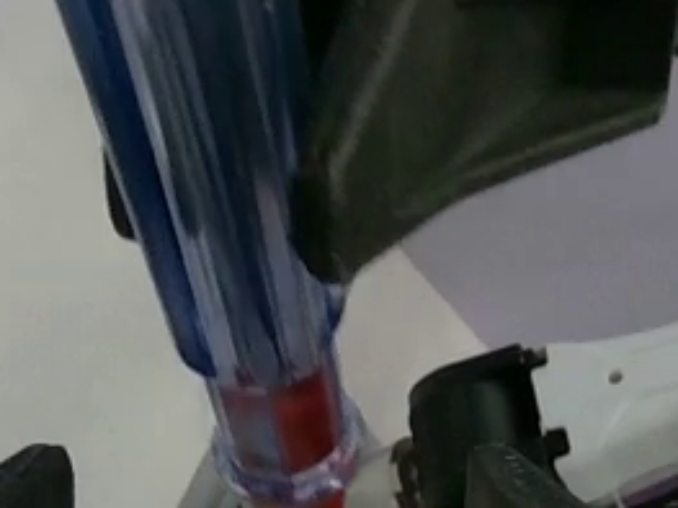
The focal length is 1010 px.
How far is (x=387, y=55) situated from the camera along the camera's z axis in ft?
0.313

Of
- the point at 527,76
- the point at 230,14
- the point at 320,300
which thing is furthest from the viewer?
the point at 527,76

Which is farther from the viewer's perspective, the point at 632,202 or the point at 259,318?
the point at 632,202

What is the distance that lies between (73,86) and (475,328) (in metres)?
0.376

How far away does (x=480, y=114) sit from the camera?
0.388 feet

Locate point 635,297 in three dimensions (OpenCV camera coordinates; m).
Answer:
(0.225, 0.034, 0.775)

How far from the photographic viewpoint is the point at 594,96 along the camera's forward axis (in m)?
0.140

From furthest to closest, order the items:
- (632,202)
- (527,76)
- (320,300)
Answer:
(632,202)
(527,76)
(320,300)

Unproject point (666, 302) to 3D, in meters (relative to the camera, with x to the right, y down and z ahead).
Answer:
(0.248, 0.038, 0.771)

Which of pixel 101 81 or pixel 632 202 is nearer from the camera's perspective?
pixel 101 81

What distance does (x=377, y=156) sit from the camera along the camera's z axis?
0.096m

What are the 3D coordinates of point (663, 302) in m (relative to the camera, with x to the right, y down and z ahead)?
(0.246, 0.038, 0.771)

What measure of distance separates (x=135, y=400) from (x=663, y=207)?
416 mm

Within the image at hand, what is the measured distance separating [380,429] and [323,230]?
1.923 feet

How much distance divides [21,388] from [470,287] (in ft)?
1.384

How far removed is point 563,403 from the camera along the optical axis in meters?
0.454

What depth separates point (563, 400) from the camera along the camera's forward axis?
45.5 centimetres

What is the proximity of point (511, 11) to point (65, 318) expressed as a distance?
0.425 m

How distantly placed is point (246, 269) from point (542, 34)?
0.055m

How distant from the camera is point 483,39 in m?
0.113

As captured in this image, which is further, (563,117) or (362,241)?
(563,117)

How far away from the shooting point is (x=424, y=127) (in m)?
0.104

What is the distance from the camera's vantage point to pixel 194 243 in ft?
0.309
